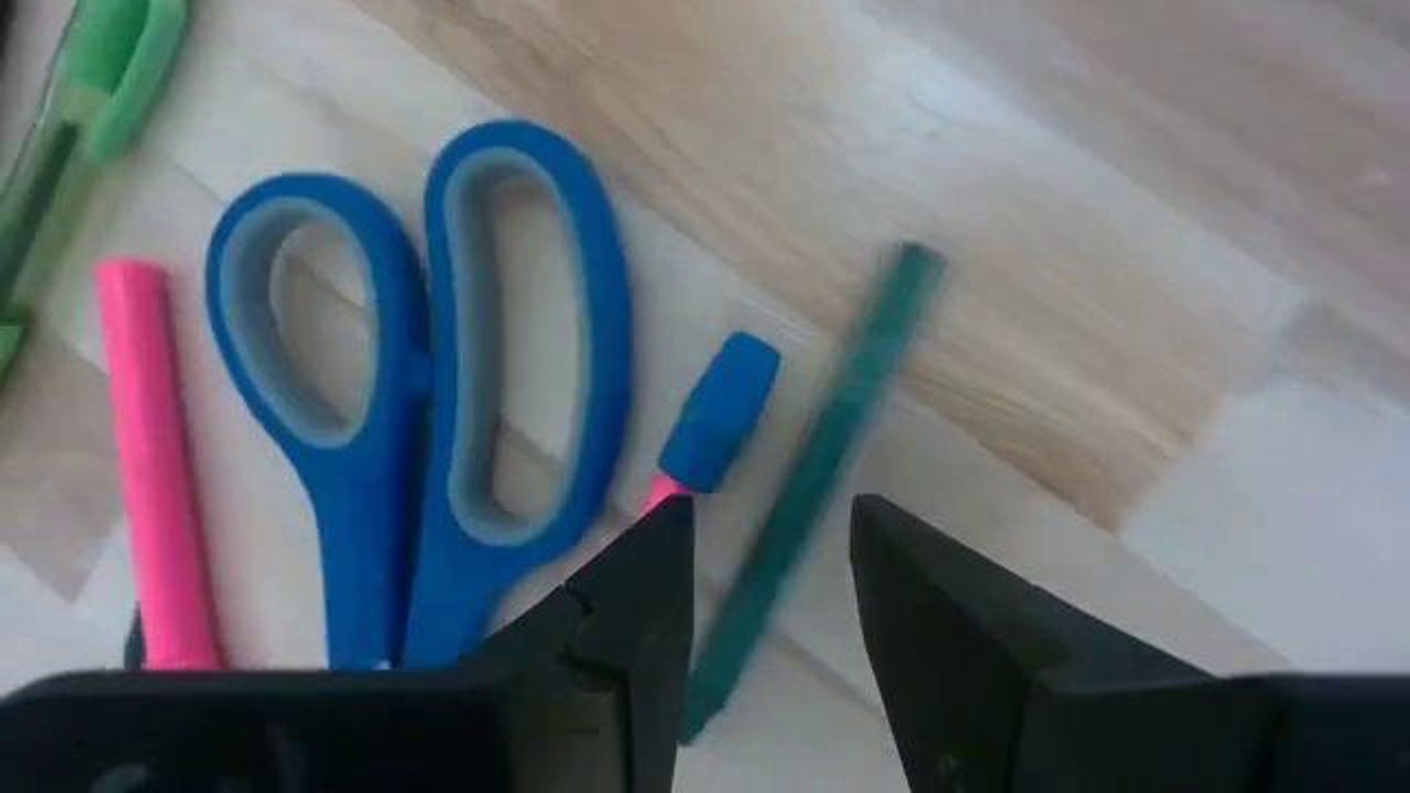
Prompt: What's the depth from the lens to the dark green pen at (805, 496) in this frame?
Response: Looks like 11.5 centimeters.

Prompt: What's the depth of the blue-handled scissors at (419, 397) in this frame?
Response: Looks like 12.0 centimeters.

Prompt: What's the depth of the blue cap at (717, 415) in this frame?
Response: Looks like 11.0 centimeters.

